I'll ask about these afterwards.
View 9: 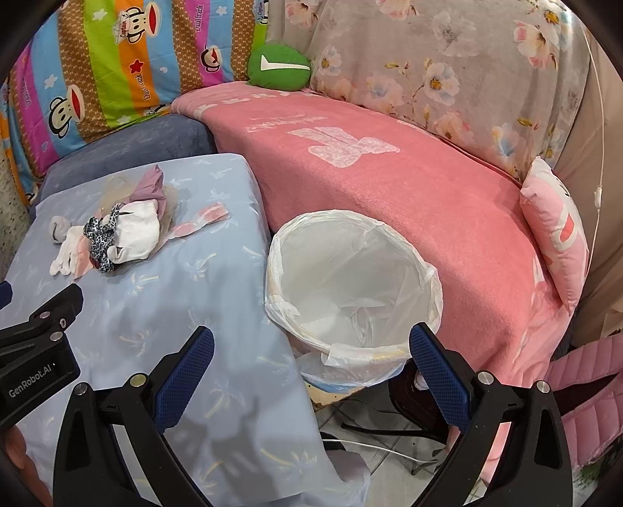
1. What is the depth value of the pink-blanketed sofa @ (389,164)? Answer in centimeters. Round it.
It's roughly 51 centimeters from the lens.
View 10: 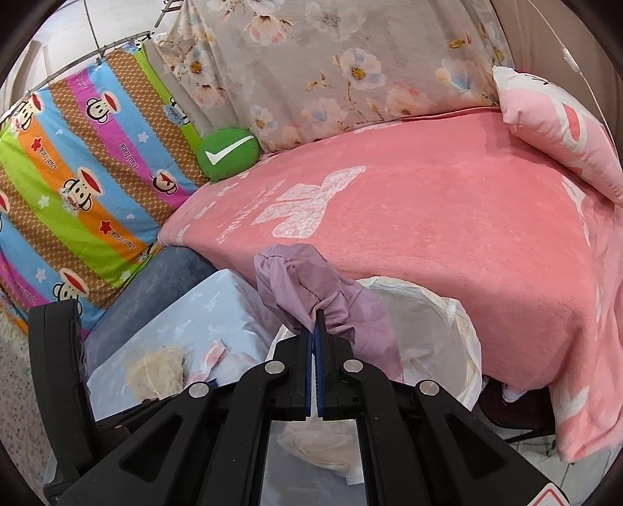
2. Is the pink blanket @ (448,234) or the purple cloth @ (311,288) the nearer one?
The closer one is the purple cloth.
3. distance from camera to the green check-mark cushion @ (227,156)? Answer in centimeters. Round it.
About 114 centimeters from the camera.
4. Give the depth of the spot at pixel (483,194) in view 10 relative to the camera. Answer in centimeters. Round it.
I'd say 30 centimeters.
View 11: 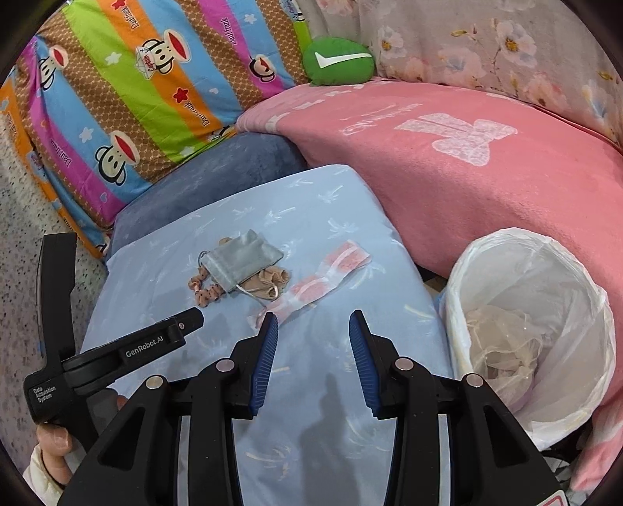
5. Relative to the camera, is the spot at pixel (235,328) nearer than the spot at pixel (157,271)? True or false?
true
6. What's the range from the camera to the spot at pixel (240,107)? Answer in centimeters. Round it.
Its depth is about 89 centimeters.
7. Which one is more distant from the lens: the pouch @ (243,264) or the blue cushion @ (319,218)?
The blue cushion is the farther one.
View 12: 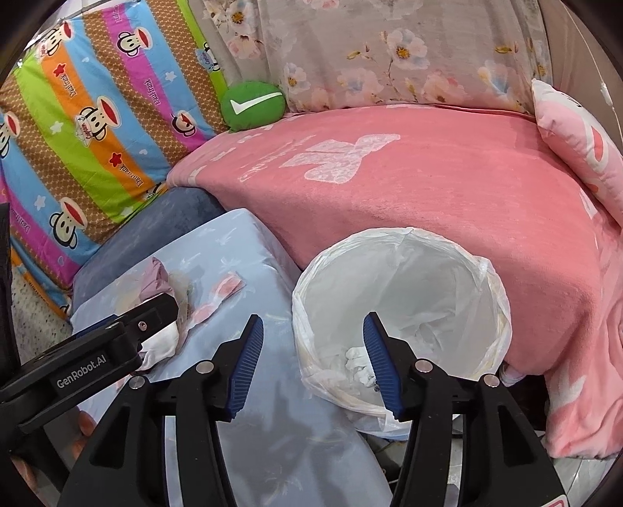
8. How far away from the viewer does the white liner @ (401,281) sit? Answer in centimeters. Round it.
Roughly 37 centimeters.
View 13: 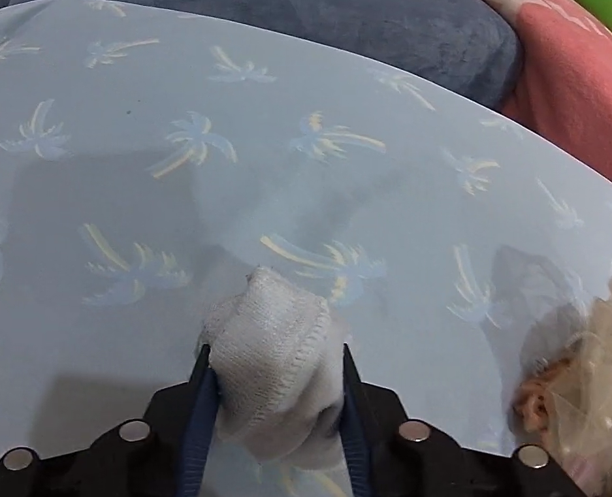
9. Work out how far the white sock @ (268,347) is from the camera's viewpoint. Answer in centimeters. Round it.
About 10 centimeters from the camera.
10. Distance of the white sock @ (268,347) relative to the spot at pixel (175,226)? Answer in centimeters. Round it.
I get 10 centimeters.
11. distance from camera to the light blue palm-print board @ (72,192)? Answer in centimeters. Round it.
Approximately 17 centimeters.
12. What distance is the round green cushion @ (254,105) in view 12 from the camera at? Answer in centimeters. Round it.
Looks like 104 centimeters.
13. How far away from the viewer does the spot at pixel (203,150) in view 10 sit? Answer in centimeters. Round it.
Close to 114 centimeters.
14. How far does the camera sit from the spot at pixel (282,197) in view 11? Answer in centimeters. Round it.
43 centimeters.
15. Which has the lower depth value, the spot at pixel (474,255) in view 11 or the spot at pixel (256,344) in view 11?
The spot at pixel (256,344) in view 11 is closer.
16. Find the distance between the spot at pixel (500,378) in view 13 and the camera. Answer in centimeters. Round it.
It's about 17 centimeters away.
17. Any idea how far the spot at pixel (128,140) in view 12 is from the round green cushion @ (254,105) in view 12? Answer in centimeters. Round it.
Straight line: 66 centimeters.
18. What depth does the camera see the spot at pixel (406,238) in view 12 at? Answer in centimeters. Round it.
32 centimeters or so.
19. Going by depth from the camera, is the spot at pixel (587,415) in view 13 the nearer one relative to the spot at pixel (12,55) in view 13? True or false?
true
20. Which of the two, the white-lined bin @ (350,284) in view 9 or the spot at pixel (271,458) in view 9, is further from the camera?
My answer is the white-lined bin @ (350,284) in view 9.
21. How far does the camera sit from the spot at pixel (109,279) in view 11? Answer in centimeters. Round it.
Depth: 46 centimeters.
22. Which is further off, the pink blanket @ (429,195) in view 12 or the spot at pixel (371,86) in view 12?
The spot at pixel (371,86) in view 12 is further away.
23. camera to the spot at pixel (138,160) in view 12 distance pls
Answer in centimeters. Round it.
Depth: 81 centimeters.
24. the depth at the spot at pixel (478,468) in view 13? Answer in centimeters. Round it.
Close to 7 centimeters.
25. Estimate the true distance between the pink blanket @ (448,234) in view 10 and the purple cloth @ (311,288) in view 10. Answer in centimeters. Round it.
My estimate is 25 centimeters.
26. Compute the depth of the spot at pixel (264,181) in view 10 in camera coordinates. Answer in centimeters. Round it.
It's about 82 centimeters away.
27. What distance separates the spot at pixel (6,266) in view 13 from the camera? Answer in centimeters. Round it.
The depth is 14 centimeters.
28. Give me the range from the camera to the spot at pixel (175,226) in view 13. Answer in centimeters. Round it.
Roughly 17 centimeters.
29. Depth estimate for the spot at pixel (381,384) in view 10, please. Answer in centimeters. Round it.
Estimated at 7 centimeters.
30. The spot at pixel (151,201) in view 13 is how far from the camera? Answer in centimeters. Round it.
Depth: 17 centimeters.
